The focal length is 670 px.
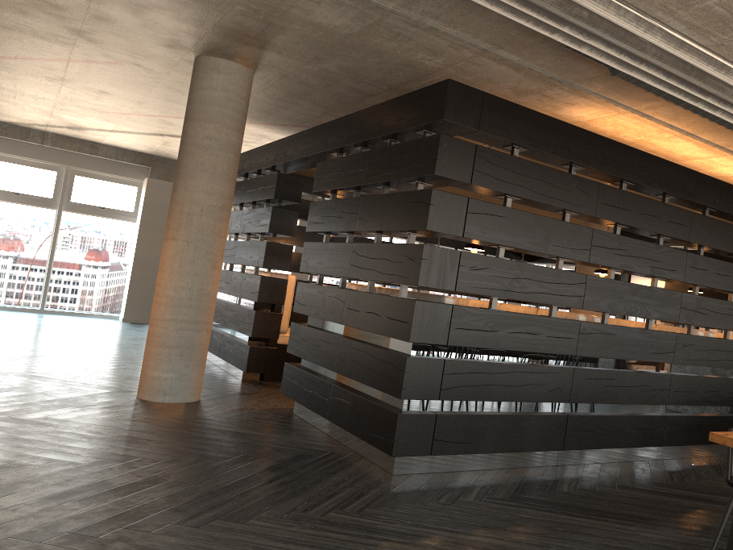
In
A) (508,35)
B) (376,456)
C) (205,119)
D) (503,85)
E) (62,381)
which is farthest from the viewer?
(62,381)

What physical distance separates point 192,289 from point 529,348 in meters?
3.17

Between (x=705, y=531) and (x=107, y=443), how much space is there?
392 centimetres

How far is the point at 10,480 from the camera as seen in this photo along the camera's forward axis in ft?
13.8

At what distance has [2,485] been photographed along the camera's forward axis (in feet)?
13.5

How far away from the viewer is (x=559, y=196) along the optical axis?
16.7ft

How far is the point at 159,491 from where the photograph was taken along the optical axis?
4.12 metres

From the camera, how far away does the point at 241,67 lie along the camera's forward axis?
6.77 metres

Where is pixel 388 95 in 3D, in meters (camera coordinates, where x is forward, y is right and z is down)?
(6.73, 0.22, -1.74)

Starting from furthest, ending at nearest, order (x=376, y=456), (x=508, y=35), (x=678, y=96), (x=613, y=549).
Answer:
(x=376, y=456)
(x=508, y=35)
(x=678, y=96)
(x=613, y=549)

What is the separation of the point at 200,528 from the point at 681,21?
12.4 ft

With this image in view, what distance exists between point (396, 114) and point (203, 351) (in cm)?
293

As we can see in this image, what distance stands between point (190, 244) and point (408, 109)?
99.4 inches

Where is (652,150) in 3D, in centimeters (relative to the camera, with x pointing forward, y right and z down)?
(664, 296, -134)

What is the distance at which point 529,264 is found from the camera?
5015 mm

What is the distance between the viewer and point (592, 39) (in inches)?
135

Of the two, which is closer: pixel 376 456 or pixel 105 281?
pixel 376 456

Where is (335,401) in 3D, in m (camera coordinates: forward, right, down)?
(5.65, -0.22, 1.00)

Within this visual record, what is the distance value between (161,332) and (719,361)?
17.0ft

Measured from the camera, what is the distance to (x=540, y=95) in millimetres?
5694

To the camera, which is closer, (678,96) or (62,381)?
(678,96)

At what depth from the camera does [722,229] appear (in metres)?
5.92

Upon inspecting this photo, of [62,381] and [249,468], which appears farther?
[62,381]
